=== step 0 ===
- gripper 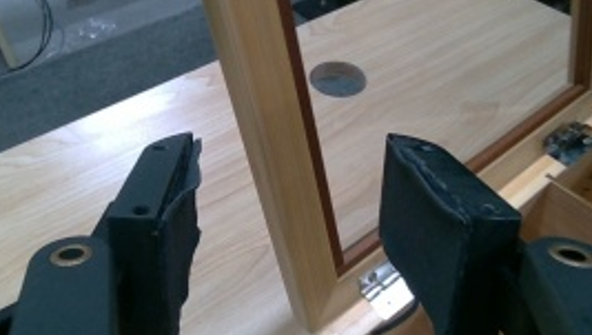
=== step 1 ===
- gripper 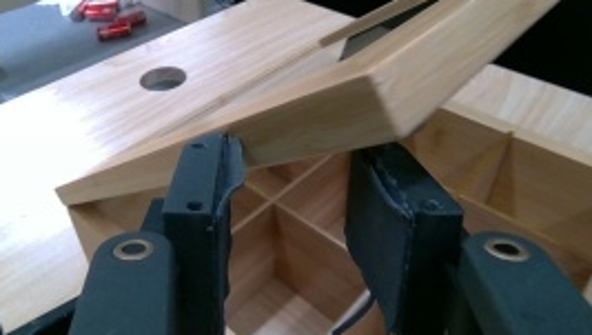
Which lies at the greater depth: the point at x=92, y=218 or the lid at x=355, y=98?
The point at x=92, y=218.
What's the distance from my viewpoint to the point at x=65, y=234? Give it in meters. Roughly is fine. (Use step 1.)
Approximately 0.33 m.
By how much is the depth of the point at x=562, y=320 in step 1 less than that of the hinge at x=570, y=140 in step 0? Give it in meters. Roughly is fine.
0.22 m.
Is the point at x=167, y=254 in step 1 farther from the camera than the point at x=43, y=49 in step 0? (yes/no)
No.
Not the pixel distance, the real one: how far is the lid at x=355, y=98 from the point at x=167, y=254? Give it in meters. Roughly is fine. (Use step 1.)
Approximately 0.04 m.
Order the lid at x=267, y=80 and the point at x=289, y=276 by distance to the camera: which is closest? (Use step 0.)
The lid at x=267, y=80.
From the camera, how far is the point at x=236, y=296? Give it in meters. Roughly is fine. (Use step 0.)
Approximately 0.29 m.
